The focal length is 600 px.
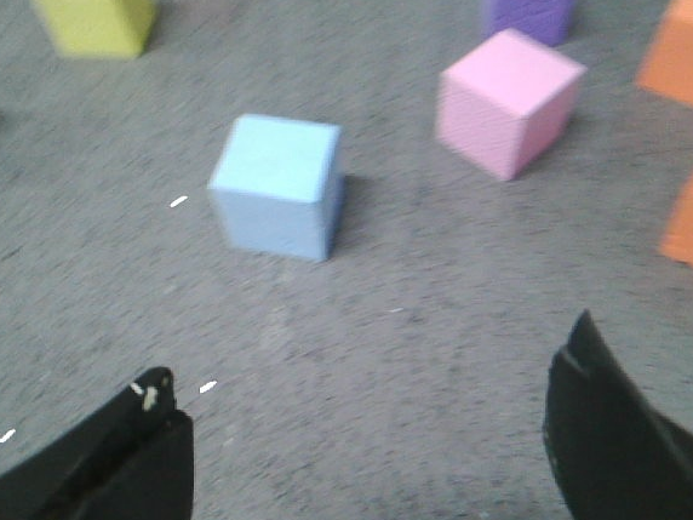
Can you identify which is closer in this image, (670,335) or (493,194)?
(670,335)

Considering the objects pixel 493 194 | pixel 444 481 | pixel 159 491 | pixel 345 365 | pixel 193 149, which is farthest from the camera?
pixel 193 149

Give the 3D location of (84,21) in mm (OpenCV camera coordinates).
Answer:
(-198, -180, 452)

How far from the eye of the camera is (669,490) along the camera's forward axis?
2.93 inches

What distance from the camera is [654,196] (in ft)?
1.264

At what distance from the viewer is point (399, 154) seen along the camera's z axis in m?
0.412

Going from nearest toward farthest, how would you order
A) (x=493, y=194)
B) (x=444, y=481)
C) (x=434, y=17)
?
(x=444, y=481), (x=493, y=194), (x=434, y=17)

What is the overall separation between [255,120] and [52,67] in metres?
0.228

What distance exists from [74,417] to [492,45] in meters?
0.329

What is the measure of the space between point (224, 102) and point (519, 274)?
24.8 cm

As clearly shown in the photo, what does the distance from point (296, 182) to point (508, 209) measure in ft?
0.477

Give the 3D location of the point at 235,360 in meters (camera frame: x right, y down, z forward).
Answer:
(-0.061, 0.055, 0.331)

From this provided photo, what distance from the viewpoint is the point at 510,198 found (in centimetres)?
38.9

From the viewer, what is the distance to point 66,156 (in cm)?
41.8

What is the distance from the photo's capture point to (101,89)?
17.98 inches

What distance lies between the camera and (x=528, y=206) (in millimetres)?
384

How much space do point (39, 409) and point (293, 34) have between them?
33.4 cm

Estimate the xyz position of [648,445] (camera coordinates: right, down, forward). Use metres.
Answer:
(0.041, 0.025, 0.082)

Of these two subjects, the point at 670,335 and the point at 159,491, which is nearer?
the point at 159,491

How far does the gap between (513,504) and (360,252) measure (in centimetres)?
16.1

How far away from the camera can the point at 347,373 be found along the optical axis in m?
0.325

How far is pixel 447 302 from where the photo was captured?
1.141 feet

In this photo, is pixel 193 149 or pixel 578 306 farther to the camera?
pixel 193 149
